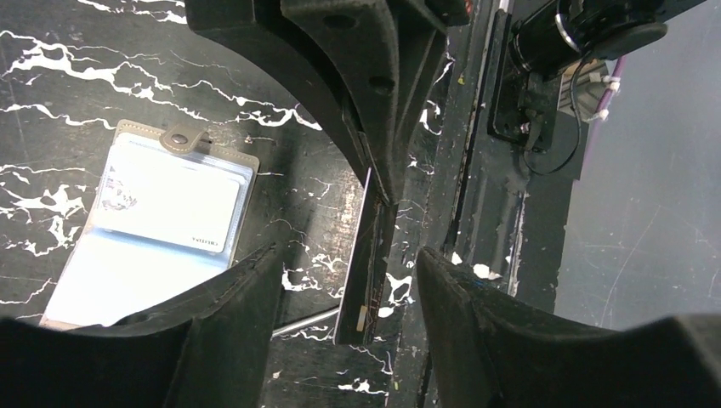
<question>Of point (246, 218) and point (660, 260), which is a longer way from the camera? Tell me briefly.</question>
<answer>Point (660, 260), I'd say.</answer>
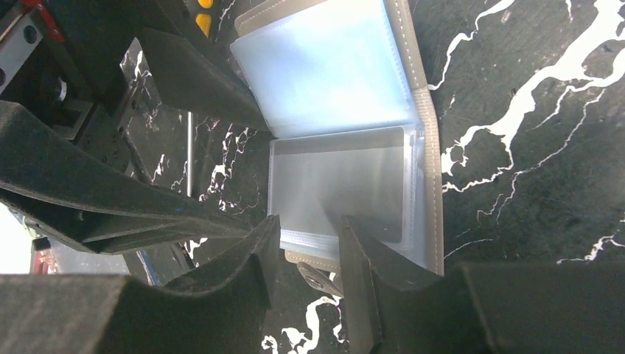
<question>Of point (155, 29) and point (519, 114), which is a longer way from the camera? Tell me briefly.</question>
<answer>Point (155, 29), I'd say.</answer>
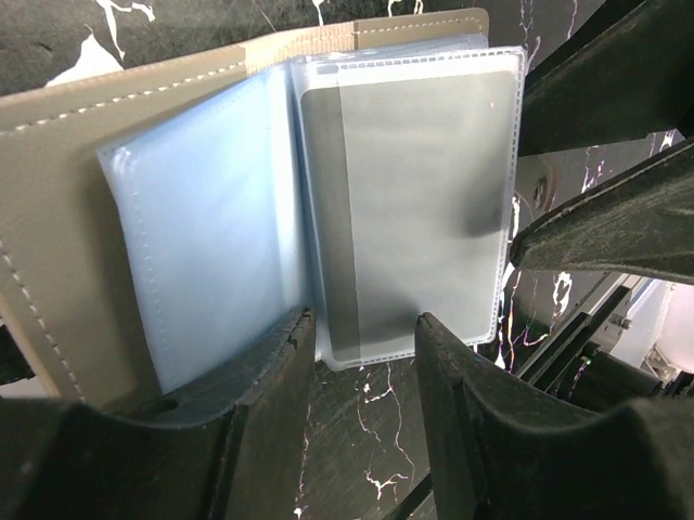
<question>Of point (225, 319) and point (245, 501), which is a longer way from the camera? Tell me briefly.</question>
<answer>Point (225, 319), I'd say.</answer>
